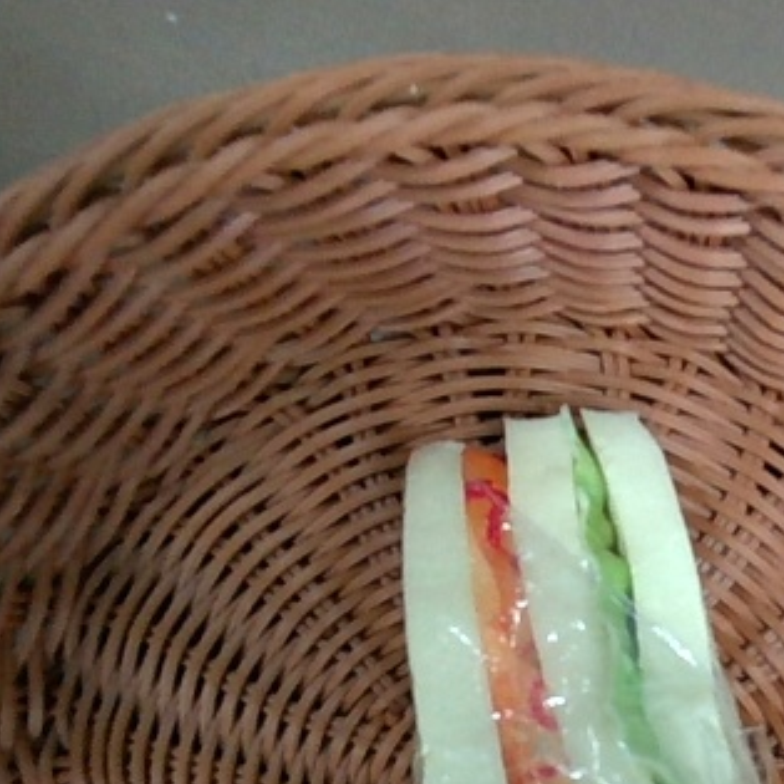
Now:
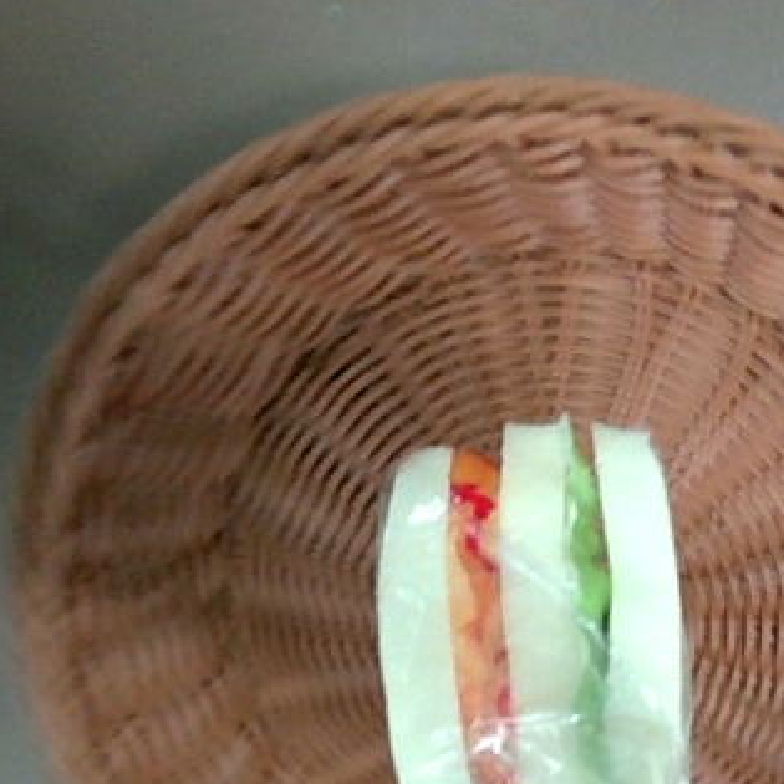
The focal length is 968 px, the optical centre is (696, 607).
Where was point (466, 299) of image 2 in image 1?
[368, 394]
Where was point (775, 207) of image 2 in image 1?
out of view
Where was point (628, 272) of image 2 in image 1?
[592, 343]
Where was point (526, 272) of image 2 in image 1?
[450, 352]
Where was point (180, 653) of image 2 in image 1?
out of view
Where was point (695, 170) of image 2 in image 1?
[685, 179]
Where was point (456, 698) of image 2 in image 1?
moved
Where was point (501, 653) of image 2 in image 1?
moved
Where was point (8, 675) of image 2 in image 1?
out of view
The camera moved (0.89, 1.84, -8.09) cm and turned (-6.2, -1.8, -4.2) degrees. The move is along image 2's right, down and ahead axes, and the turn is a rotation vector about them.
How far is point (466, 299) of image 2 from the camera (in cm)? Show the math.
Same point in image 1: (368, 394)
Lens distortion: small
Corrected for the turn = (368, 394) rotated by (6.2, 1.8, 4.2) degrees = (412, 261)
Parallax in x = 412 - 466 = -54 px
Pixels from centre = 412 - 696 = -284 px
Depth = (focal length * move right - pixels from centre * move ahead) / parallax = (968 * 0.89 - (-284) * (-8.09)) / (-54) = (861.52 - 2297.56) / (-54) = -1436.04 / (-54) = 26.6 cm
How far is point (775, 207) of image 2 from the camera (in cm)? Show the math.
Same point in image 1: out of view, so can't triangulate
Depth by eye ≈ 23.1 cm
